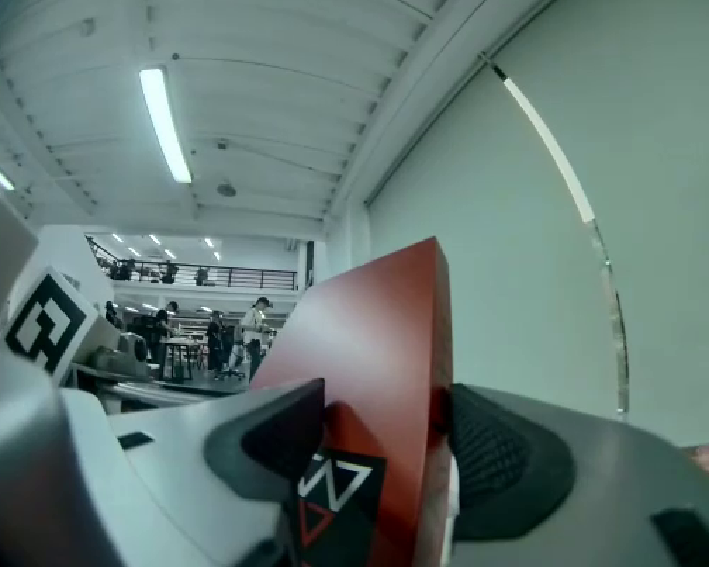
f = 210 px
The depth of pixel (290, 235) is 306.4 centimetres.
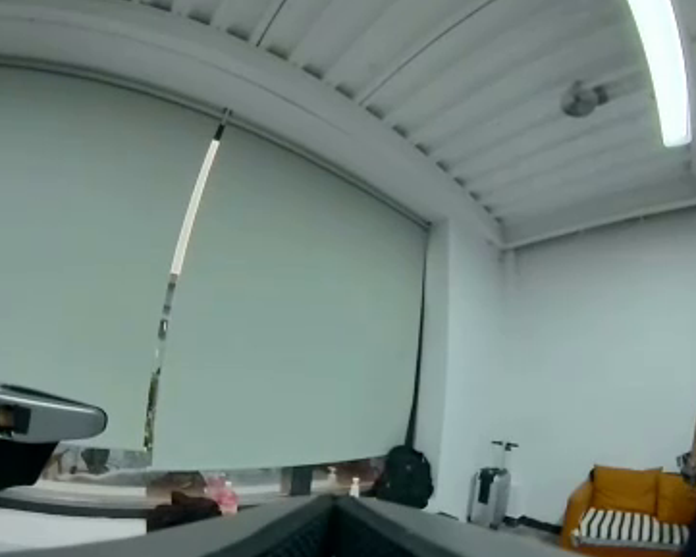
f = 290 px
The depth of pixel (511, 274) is 281.8 centimetres.
